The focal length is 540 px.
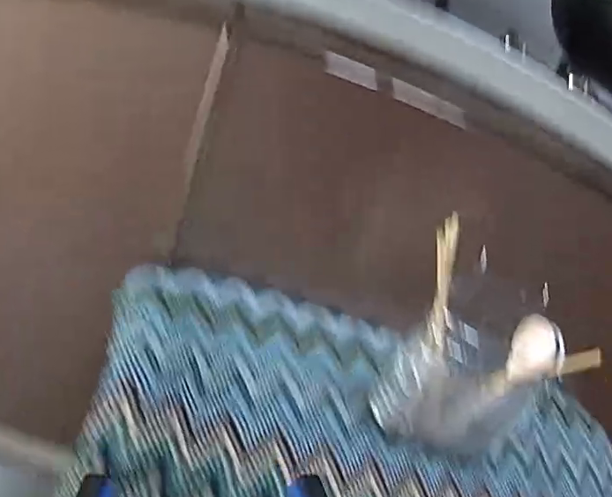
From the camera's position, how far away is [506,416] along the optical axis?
0.458 m

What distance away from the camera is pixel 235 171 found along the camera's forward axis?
1.760 feet

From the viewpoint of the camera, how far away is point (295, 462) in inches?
15.91

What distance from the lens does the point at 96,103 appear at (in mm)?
495

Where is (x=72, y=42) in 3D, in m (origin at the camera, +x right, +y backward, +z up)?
(-0.212, -0.464, 0.208)

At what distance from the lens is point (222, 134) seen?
51.7 cm

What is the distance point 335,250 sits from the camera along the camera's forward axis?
0.580 metres

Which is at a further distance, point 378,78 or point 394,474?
point 378,78

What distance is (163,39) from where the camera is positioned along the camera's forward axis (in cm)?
47.0

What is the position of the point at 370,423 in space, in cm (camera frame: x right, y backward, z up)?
(6.3, -47.8, -15.8)

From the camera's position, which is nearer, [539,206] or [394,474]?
[394,474]

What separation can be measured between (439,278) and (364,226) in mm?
137

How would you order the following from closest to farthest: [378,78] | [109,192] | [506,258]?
[378,78]
[109,192]
[506,258]

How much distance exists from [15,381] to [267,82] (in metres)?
0.532

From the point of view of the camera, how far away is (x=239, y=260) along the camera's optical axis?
58.5 centimetres

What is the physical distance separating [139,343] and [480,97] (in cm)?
39.3

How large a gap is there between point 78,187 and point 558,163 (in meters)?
0.505

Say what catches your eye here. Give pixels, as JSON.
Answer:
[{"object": "clear glass holder", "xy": [462, 384]}]
